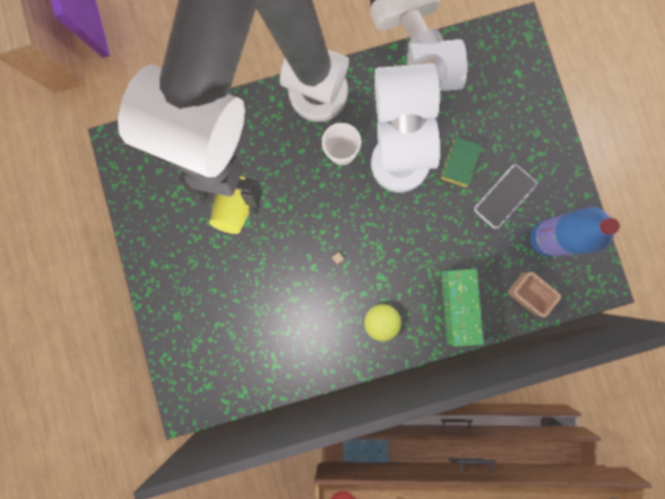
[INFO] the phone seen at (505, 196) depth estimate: 125 centimeters
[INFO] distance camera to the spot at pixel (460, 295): 116 centimeters
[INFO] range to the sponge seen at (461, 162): 124 centimeters
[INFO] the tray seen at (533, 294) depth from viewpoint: 124 centimeters
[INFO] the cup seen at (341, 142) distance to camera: 128 centimeters
